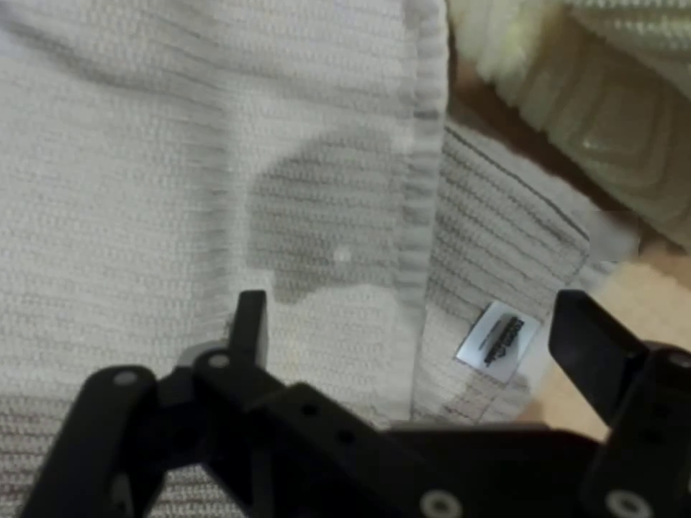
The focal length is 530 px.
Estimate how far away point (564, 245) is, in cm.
18.0
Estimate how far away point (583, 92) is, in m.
0.144
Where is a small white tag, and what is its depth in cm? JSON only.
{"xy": [494, 346], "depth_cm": 18.7}
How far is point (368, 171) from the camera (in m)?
0.170
